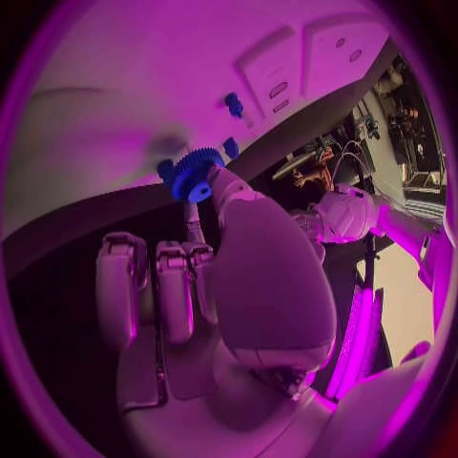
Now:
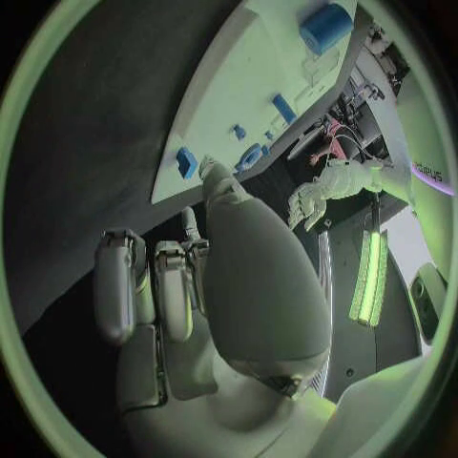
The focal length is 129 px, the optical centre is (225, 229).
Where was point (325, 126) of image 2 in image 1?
[318, 152]
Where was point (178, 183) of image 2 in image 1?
out of view
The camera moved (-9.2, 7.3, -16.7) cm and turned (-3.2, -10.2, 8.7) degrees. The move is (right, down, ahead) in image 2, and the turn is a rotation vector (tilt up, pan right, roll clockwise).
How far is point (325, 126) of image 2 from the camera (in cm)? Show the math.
Match in image 1: (318, 152)
Lens distortion: too large to triangulate
Depth ≈ 100.2 cm
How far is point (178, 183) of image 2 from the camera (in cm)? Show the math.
Match in image 1: out of view, so can't triangulate
Depth ≈ 19.8 cm
